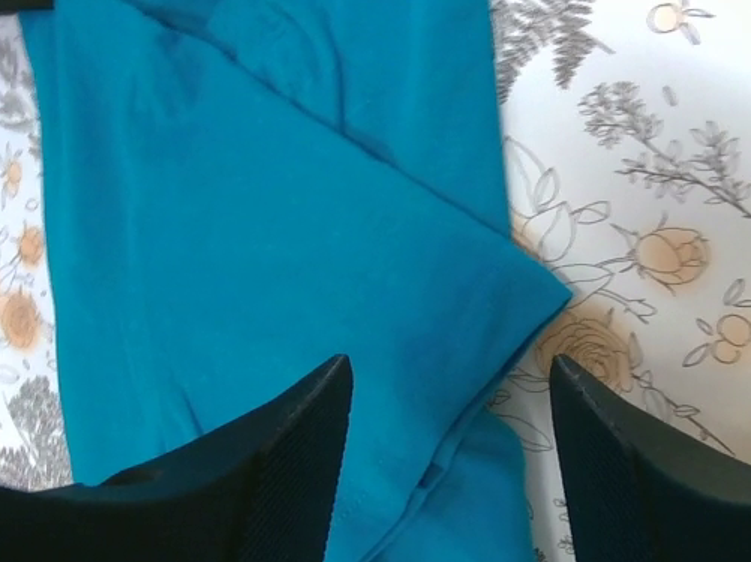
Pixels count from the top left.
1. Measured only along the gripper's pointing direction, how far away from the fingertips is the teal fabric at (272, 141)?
Around 91 mm forward.
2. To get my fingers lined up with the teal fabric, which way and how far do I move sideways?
It's 63 mm to the left.
